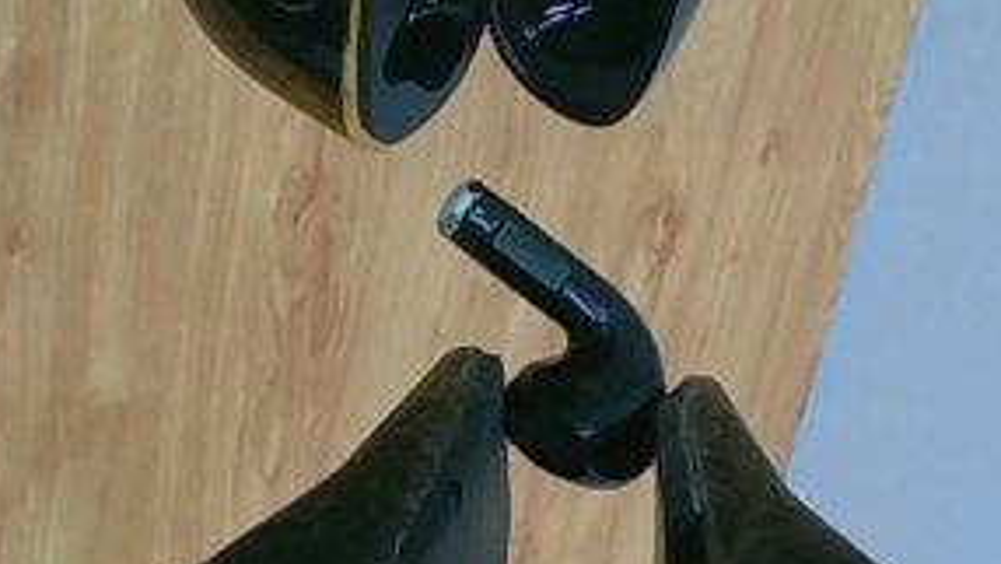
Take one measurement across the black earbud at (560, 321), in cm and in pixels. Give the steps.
Real size ≈ 2.6 cm
Endpoints: (527, 219), (614, 485)
Apparent size = √((614 − 527)² + (485 − 219)²) = 280 px
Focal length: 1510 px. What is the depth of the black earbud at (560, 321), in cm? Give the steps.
Distance from the camera = focal length × real size ÷ apparent size = 1510 × 2.6 ÷ 280 = 14.0 cm
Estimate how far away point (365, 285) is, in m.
0.56
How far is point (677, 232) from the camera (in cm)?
67.7
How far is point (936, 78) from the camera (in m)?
0.74
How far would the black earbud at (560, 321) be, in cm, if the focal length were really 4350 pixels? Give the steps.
Distance from the camera = focal length × real size ÷ apparent size = 4350 × 2.6 ÷ 280 = 40.4 cm
